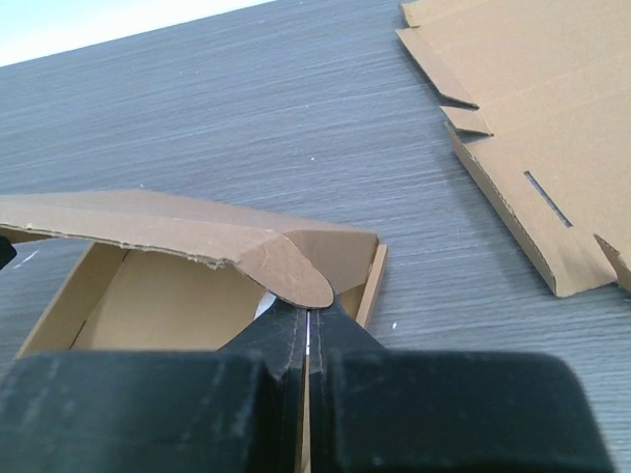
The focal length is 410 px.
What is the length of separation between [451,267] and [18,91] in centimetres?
56.0

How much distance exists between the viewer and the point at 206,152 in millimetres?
361

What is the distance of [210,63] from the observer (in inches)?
17.21

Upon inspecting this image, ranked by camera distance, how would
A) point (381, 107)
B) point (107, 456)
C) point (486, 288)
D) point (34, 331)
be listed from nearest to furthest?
1. point (107, 456)
2. point (486, 288)
3. point (34, 331)
4. point (381, 107)

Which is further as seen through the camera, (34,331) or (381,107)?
(381,107)

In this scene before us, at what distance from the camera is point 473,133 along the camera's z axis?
11.88 inches

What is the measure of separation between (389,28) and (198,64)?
0.675 ft

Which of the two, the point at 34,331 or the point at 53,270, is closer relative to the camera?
the point at 34,331

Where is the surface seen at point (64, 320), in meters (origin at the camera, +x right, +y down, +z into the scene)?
(-0.171, 0.057, 0.275)

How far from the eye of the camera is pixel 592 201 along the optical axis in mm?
252

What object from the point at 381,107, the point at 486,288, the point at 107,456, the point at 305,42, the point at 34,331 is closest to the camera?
the point at 107,456

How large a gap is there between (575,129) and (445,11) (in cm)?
18.4

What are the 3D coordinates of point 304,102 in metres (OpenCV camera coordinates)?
(-0.010, -0.122, 0.368)

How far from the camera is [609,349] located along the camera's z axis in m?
0.207

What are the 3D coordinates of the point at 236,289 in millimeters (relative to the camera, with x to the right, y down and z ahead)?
(-54, 36, 275)

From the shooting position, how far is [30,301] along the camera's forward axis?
12.36 inches

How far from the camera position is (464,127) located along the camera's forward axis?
28.6 centimetres

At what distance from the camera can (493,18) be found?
1.207ft

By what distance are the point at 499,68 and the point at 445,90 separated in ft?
0.183

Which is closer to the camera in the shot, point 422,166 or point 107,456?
point 107,456

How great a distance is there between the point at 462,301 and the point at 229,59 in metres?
0.349

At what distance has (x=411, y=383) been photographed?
0.033 m

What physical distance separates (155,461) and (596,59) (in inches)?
15.59
